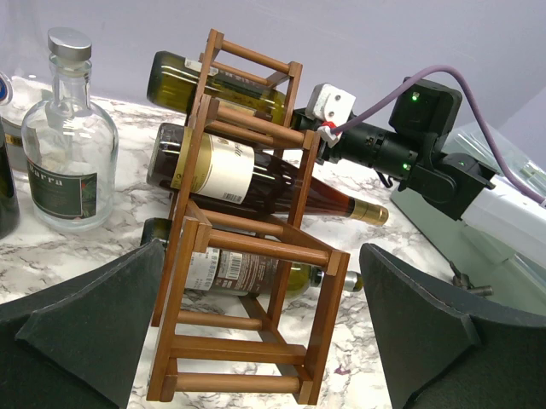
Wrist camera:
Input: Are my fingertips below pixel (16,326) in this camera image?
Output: no
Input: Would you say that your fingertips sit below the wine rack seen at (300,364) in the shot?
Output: no
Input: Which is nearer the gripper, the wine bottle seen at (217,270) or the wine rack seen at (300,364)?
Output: the wine rack
